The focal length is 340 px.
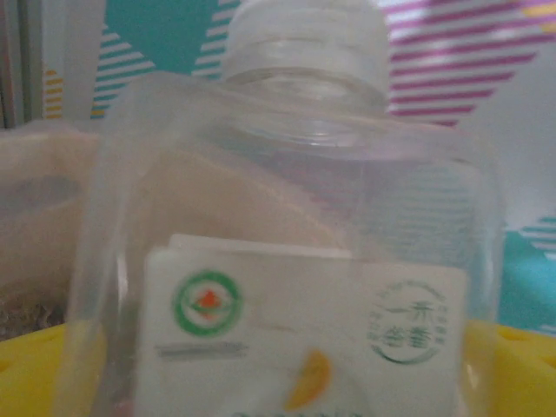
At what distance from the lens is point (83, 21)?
290 mm

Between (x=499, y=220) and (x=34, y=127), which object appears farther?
(x=499, y=220)

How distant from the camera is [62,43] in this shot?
1.028ft

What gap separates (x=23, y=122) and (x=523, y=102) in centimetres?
46.6

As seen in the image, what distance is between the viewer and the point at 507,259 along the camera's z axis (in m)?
0.253

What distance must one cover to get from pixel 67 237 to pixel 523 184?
28.8 centimetres

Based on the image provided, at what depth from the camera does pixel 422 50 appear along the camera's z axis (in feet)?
0.657

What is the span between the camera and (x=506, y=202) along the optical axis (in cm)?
23.0

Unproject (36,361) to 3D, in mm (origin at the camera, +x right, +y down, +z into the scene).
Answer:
(-48, 31, 68)

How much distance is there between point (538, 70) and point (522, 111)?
0.89 inches

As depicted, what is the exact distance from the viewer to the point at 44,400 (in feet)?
0.230

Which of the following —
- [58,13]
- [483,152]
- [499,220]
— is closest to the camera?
[483,152]

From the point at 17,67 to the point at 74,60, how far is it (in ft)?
0.192

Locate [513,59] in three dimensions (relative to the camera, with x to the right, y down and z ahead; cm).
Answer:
(13.2, -8.2, 18.5)

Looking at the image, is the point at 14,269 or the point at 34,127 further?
the point at 14,269

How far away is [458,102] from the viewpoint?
208mm

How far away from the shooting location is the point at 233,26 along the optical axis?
0.765 ft

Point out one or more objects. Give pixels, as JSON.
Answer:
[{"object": "clear bottle", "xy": [287, 243]}]
